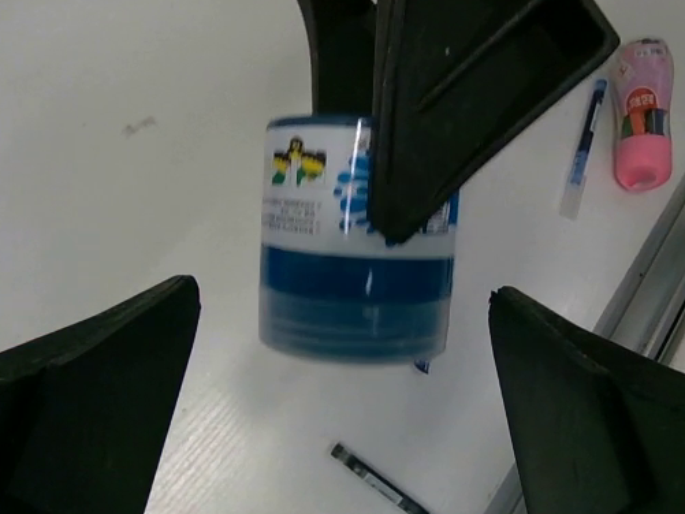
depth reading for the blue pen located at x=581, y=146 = 0.459 m
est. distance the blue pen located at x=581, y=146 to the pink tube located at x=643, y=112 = 0.055 m
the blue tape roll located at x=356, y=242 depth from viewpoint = 0.148 m
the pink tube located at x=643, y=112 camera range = 0.436 m
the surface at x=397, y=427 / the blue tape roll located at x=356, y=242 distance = 0.280 m
